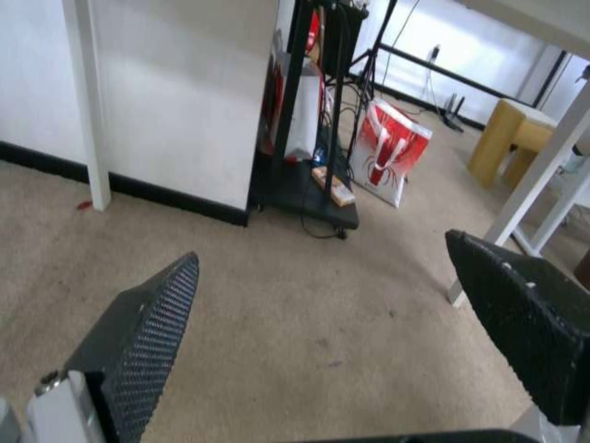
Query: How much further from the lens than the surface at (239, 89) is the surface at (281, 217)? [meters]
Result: 0.30
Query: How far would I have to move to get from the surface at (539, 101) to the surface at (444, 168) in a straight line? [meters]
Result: 1.51
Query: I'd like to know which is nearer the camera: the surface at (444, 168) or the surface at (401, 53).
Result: surface at (444, 168)
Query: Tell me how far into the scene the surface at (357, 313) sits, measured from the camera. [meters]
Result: 0.92
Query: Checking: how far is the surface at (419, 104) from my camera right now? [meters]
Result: 2.91
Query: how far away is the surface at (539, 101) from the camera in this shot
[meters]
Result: 2.66
